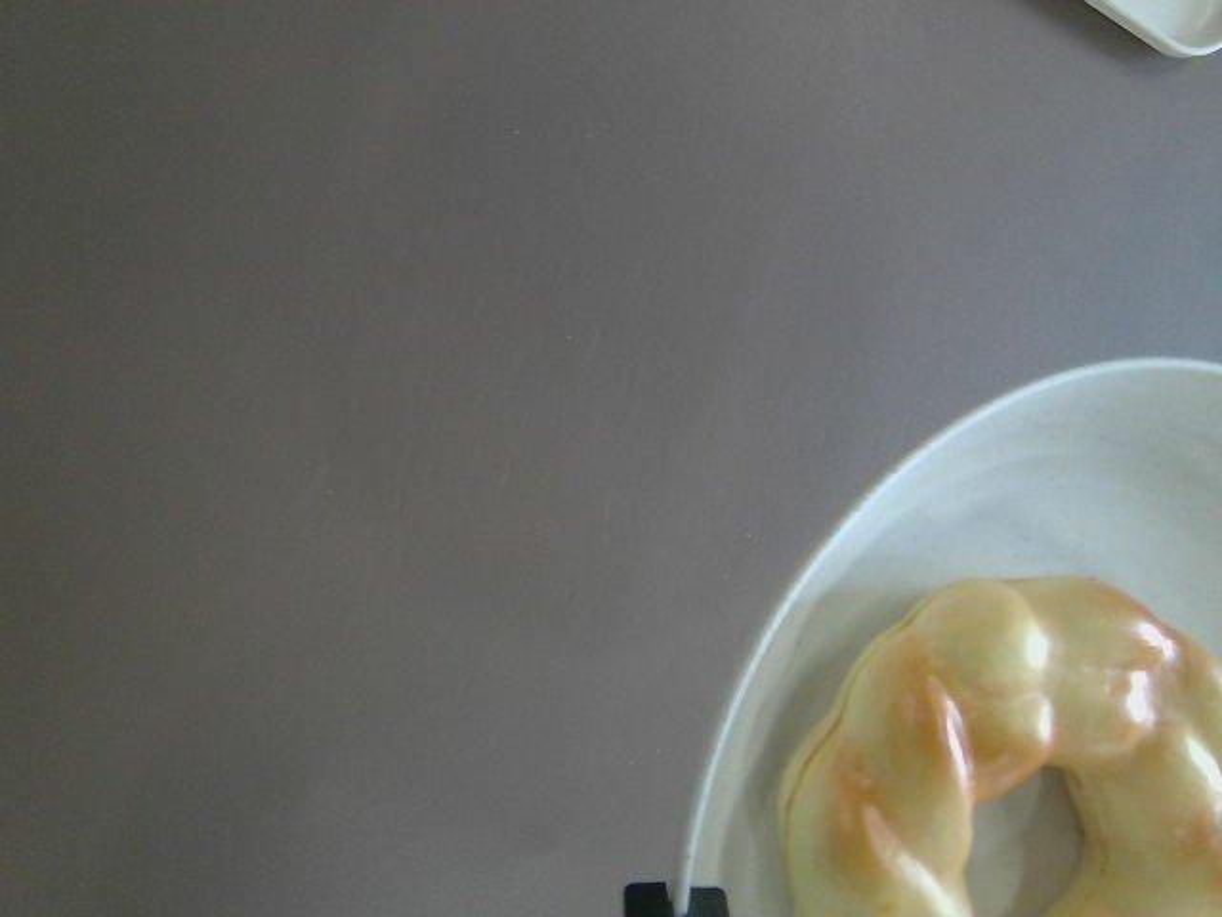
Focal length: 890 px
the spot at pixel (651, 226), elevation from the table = 0.0 centimetres
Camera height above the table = 27.4 centimetres
